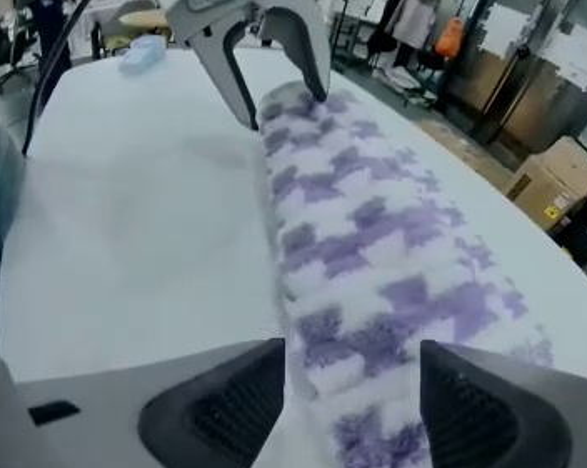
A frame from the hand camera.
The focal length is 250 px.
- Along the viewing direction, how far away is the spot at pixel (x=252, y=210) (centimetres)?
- 21.8cm
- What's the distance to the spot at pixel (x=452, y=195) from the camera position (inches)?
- 11.0in
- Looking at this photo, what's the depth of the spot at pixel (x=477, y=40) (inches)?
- 79.5in
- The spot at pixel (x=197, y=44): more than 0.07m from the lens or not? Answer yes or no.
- Yes
